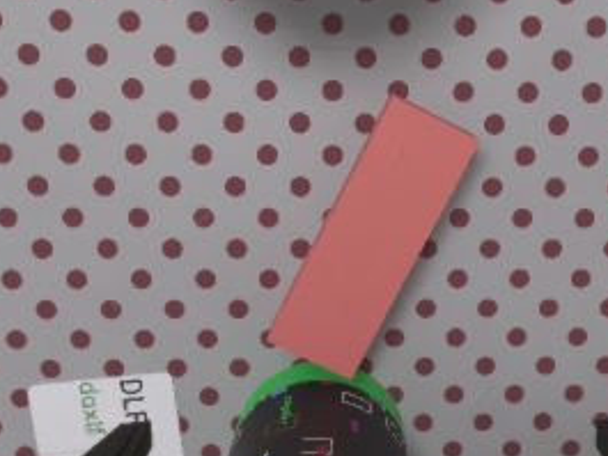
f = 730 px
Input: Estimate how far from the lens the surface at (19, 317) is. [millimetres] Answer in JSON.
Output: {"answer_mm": 289}
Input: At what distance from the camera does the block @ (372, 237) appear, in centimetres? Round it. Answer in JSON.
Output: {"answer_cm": 25}
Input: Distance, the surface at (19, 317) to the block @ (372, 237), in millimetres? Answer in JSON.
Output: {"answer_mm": 136}
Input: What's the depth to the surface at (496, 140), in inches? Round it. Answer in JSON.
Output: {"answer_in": 10}
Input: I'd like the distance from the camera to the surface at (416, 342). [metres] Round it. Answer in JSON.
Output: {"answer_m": 0.28}
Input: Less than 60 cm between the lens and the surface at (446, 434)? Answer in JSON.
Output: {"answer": true}
